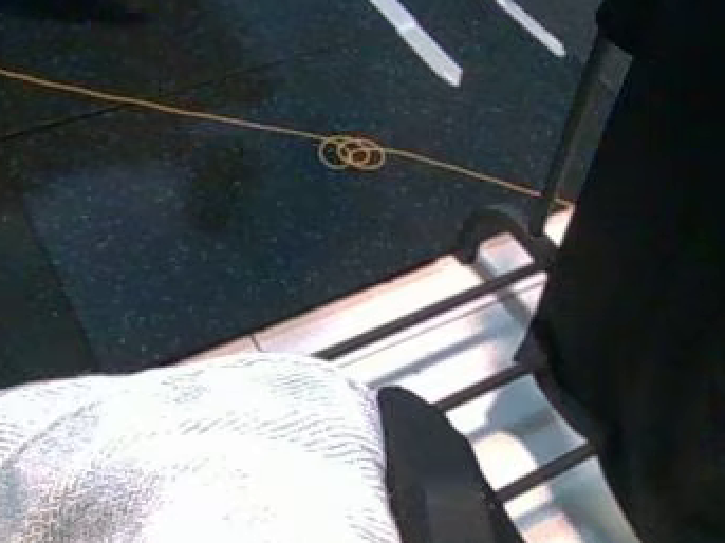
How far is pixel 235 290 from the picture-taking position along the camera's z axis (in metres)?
1.036

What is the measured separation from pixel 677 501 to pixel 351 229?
0.523 meters

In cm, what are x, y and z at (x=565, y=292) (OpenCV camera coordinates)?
(19.5, 2.2, 84.5)

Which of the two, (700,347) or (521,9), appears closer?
(700,347)

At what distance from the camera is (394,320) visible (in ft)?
3.170

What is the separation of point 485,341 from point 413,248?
151mm

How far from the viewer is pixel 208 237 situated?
42.43 inches

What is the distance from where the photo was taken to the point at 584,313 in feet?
2.699

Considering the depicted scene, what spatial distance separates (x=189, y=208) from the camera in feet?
3.619

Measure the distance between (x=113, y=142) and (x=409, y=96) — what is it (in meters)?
0.436

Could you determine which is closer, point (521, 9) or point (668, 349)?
point (668, 349)

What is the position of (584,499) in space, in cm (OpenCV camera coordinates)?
(24.7, 25.6, 96.5)

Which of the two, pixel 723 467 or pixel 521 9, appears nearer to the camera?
pixel 723 467

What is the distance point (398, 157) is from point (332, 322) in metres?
0.291

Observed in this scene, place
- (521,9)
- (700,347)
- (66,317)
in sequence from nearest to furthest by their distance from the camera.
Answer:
1. (700,347)
2. (66,317)
3. (521,9)

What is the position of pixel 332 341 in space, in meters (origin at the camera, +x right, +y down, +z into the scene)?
(-0.036, 0.084, 1.022)

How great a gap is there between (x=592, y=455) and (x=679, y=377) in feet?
0.655

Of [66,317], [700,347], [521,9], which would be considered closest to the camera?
[700,347]

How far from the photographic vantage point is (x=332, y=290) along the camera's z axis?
3.467 feet

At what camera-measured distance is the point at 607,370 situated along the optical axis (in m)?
0.813

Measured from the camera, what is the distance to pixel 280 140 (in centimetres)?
120.0

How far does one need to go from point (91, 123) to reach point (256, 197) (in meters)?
0.263

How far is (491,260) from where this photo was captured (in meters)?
1.113
